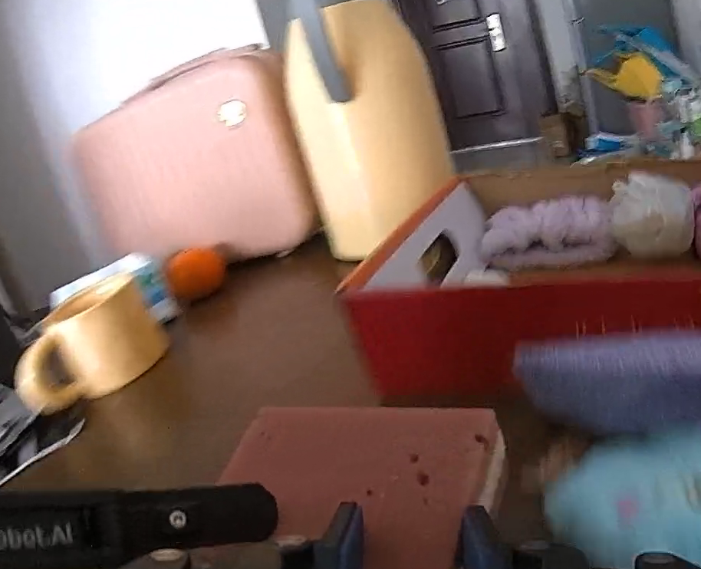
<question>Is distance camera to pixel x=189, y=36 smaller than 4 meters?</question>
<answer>yes</answer>
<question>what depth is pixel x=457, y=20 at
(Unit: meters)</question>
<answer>4.318 meters</answer>
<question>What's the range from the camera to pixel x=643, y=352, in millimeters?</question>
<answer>191 millimeters</answer>
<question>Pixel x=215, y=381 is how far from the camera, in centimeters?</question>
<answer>41.5 centimeters</answer>
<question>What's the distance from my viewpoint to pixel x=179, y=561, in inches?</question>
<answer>3.3 inches</answer>
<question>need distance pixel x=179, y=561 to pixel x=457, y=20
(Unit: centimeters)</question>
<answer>487.5 centimeters</answer>
